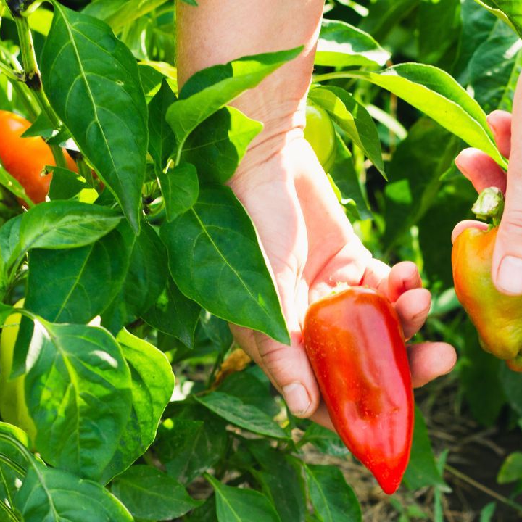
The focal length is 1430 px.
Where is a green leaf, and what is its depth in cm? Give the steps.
Position in the image: (439, 102)
Endpoints: (341, 72), (505, 161)
Apparent size = √((505 − 341)² + (161 − 72)²) = 187 px
Real size ≈ 9.8 cm
Depth = focal length × real size / apparent size = 1430 × 9.8 / 187 = 74.9 cm
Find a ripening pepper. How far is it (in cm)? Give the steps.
Position in the image: (365, 378)
Endpoints: (341, 291), (394, 490)
Apparent size = √((394 − 341)² + (490 − 291)²) = 206 px
Real size ≈ 11.2 cm
Depth = focal length × real size / apparent size = 1430 × 11.2 / 206 = 77.7 cm
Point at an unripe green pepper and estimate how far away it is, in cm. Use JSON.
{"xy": [516, 313], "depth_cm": 77.7}
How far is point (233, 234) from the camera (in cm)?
68.7
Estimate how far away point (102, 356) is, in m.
0.628
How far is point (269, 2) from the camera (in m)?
0.772
